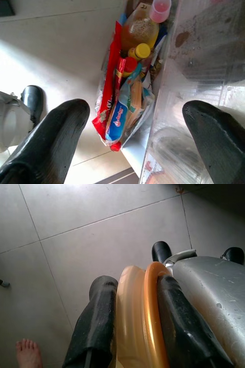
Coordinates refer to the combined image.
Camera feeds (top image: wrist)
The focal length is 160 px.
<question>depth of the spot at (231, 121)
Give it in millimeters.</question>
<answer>~69 millimetres</answer>
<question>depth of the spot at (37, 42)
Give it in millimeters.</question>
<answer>~561 millimetres</answer>
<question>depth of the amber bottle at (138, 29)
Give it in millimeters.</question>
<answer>~351 millimetres</answer>
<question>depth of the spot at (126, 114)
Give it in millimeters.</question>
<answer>~330 millimetres</answer>
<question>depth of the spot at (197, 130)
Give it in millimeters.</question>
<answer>~87 millimetres</answer>
